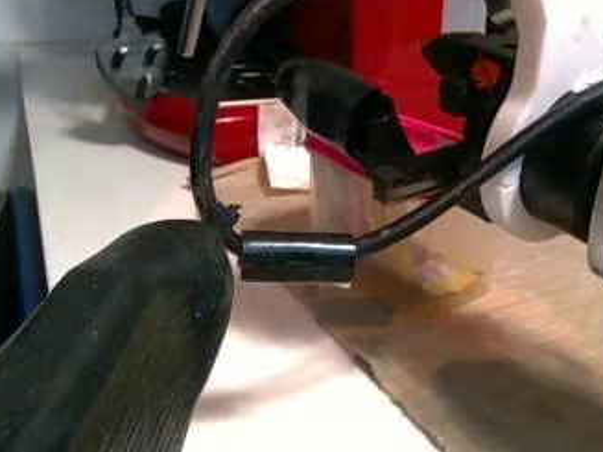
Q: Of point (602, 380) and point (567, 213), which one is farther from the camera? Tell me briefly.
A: From the camera's viewpoint, the farther of point (567, 213) and point (602, 380) is point (602, 380).
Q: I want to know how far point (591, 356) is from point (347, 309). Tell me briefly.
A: The direct distance between point (591, 356) and point (347, 309) works out to 9.7 centimetres.
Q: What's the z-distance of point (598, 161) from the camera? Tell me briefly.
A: Measured from the camera, point (598, 161) is 19.7 centimetres away.
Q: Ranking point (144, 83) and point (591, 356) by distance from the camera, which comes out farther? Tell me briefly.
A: Ranking point (144, 83) and point (591, 356) by depth, the farther comes out as point (144, 83).
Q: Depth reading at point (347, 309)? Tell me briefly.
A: Relative to the camera, point (347, 309) sits at a depth of 30.9 centimetres.
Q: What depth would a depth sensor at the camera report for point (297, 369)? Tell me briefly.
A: Along the camera's viewing axis, point (297, 369) is 27.2 centimetres out.
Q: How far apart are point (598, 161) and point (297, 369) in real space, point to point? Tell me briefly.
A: The segment joining point (598, 161) and point (297, 369) has a length of 13.1 centimetres.
